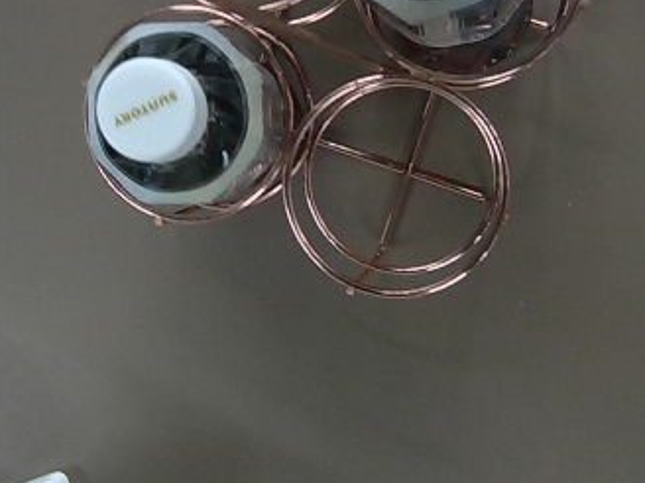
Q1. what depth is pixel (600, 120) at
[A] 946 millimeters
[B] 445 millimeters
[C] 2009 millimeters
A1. B

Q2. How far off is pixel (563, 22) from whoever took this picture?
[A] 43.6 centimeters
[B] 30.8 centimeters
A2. A

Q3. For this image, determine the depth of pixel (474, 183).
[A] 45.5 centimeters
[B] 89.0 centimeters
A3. A

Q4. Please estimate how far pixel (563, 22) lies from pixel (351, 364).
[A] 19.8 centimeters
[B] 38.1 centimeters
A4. A

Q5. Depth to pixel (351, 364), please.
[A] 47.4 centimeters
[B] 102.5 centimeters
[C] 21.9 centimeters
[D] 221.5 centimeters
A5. A

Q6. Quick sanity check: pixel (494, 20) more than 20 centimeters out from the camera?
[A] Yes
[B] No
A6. A

